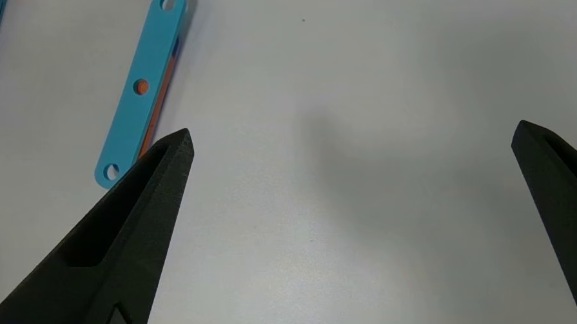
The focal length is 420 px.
**Report the depth value at point (57, 223).**
The camera is 25.6 centimeters from point (57, 223).

**How far is point (315, 3) from me, looking through this camera?**
I'd estimate 23.4 centimeters.

**So how far is point (552, 190) from point (57, 223)?**
About 25.6 centimeters, straight-line.

**Could you figure out which of point (122, 106) and point (488, 143) is farther away?**
I'd go with point (122, 106).

**Which is closer: point (331, 185), point (552, 190)?**
Point (552, 190) is closest.

**Estimate the distance that separates point (122, 106) and point (528, 268).**
Estimated: 23.1 centimeters.

